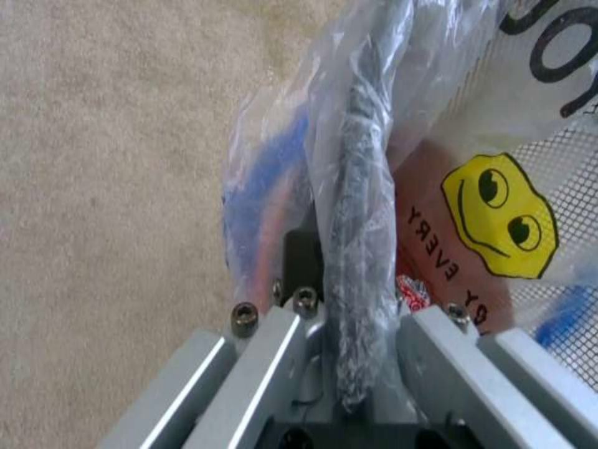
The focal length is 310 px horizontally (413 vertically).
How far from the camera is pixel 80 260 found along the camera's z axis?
0.394m

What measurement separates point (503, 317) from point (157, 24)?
0.589 m

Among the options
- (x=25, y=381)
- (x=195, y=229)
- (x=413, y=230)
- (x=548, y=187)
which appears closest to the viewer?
(x=548, y=187)

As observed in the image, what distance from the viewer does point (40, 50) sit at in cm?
43.4

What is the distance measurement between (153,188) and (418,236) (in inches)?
15.16

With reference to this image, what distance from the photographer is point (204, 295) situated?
455mm

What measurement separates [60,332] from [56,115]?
22.3 cm

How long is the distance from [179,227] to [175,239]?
0.016 metres

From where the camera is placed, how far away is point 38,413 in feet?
1.119

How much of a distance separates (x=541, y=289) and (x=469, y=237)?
48 millimetres

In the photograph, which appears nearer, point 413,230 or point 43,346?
point 413,230

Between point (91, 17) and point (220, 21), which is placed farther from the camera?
point (220, 21)

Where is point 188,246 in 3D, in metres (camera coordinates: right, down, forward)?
(-0.168, 0.026, 0.463)

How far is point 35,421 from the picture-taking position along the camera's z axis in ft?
1.110

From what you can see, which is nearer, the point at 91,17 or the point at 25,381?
the point at 25,381

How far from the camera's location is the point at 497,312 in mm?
217

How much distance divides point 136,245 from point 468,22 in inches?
17.06

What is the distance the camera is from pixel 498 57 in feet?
0.501

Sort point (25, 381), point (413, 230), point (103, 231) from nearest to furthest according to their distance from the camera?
point (413, 230) → point (25, 381) → point (103, 231)

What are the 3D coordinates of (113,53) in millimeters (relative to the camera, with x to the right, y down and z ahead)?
(-296, -202, 482)

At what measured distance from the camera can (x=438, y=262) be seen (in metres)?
0.239

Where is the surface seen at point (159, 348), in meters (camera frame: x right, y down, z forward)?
(-0.188, 0.126, 0.411)

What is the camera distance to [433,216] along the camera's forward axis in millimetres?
229
